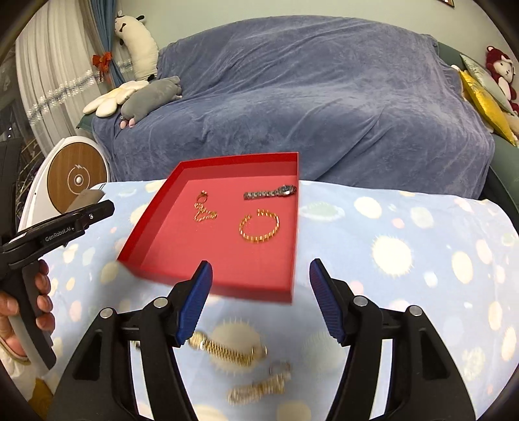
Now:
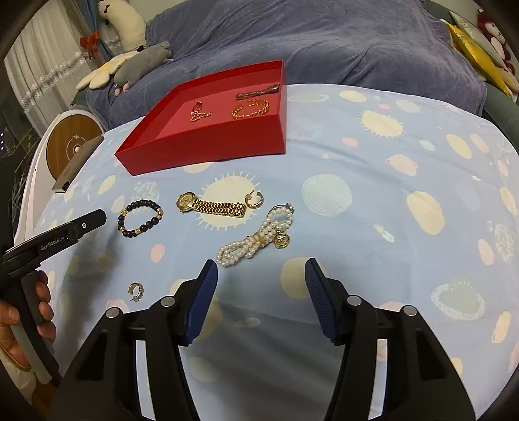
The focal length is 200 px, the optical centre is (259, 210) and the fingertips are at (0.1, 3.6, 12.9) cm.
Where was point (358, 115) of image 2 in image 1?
[370, 243]
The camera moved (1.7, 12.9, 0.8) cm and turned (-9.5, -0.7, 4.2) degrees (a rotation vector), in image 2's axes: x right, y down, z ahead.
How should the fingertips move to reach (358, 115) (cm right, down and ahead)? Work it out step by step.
Match in image 1: (370, 243)
Lens distortion: too large to triangulate
Depth by eye ≈ 23.7 cm
Right of the camera ≈ 14.1 cm
Down from the camera ≈ -13.6 cm
From the fingertips = (right, down, depth) − fingertips = (14.1, -13.6, 23.7) − (0.1, 3.6, 12.9) = (14.0, -17.2, 10.8) cm
Would the fingertips close on that exact spot? no
